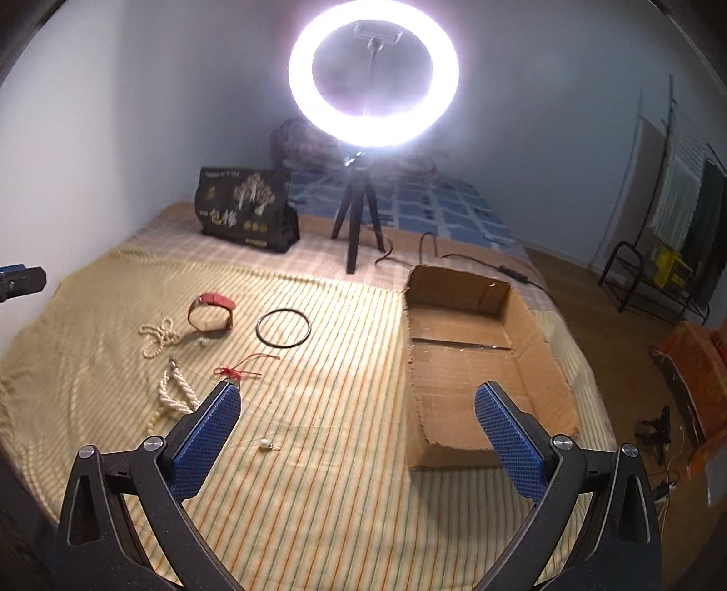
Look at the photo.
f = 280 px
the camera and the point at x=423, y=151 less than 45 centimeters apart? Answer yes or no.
No.
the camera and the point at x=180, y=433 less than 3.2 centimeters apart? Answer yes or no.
No.
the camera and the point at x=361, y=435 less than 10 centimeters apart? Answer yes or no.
No.
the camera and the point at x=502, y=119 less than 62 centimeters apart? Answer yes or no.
No.
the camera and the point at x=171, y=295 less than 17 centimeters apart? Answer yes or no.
No.
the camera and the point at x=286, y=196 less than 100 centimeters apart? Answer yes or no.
Yes.
